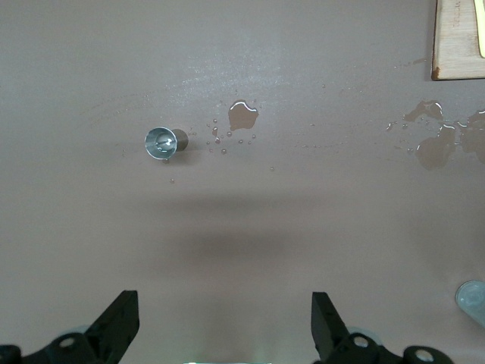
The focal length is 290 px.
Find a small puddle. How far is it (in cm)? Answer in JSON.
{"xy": [243, 115], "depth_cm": 54.0}
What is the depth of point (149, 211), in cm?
57.3
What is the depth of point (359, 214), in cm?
58.1
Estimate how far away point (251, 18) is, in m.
0.507
